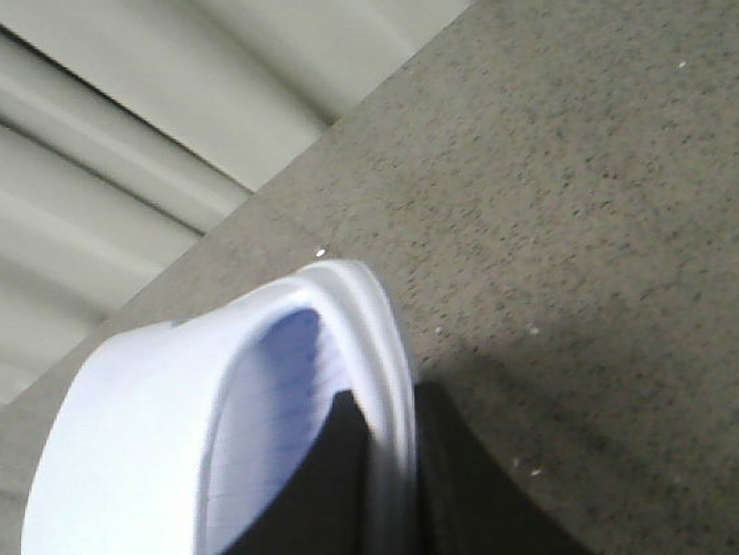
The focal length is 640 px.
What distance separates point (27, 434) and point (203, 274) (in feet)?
0.946

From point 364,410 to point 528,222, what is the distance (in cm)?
24.1

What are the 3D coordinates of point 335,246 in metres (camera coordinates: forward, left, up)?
(0.444, 0.023, 0.021)

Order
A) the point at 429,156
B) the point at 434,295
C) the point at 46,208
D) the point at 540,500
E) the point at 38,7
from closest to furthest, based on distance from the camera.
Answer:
the point at 540,500 < the point at 434,295 < the point at 429,156 < the point at 38,7 < the point at 46,208

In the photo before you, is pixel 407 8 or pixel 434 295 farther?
pixel 407 8

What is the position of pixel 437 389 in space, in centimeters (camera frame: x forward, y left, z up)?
(11.2, -1.2, -1.9)

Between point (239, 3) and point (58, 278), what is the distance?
349 mm

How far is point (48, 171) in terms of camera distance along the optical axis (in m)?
0.560

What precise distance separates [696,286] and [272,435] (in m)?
0.175

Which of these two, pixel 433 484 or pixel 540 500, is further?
pixel 540 500

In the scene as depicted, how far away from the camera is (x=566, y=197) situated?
314 millimetres

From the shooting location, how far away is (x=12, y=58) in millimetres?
477

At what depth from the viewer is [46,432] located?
25.75 inches

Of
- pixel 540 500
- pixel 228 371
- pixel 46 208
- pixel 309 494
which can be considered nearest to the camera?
pixel 309 494

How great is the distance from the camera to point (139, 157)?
1.789 ft

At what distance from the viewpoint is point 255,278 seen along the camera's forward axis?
1.655ft

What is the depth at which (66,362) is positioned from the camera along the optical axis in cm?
71.7

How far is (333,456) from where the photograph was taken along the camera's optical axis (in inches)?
3.52

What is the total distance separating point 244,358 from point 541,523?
0.320ft

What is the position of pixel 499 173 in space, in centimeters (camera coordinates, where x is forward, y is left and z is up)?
(35.8, -7.3, 5.8)

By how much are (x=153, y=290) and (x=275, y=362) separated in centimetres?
52.0

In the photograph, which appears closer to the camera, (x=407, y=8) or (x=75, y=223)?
(x=407, y=8)

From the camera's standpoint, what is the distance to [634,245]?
273 mm
